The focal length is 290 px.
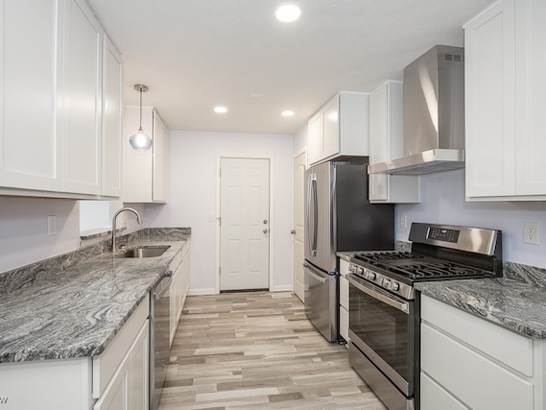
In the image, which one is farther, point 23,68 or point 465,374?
point 465,374

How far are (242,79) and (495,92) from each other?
5.89ft

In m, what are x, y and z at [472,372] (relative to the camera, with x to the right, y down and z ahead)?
(0.92, 0.77, 1.36)

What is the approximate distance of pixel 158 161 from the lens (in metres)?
3.49

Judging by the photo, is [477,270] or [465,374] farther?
[477,270]

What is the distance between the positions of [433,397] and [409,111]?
186 cm

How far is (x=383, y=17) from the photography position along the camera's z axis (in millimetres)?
1715

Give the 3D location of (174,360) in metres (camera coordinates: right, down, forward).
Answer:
(-0.86, 1.35, 2.44)

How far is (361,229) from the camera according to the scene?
283cm

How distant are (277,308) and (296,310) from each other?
9.3 inches

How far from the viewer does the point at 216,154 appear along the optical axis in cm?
431

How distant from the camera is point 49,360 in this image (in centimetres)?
84

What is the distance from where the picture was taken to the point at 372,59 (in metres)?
2.21

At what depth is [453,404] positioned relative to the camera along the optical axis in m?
1.45

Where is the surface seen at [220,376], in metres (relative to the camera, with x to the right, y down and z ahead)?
(-0.42, 1.35, 2.23)

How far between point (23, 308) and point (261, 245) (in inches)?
137

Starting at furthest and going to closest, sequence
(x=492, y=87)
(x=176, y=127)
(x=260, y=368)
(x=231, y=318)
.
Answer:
(x=176, y=127) > (x=231, y=318) > (x=260, y=368) > (x=492, y=87)

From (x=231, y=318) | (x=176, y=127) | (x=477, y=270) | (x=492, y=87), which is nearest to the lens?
(x=492, y=87)

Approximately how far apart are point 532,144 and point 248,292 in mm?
3769

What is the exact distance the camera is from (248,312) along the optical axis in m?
3.58

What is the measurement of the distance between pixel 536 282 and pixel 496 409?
0.80m

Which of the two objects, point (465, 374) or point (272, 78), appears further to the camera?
point (272, 78)

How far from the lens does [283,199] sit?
14.8 ft
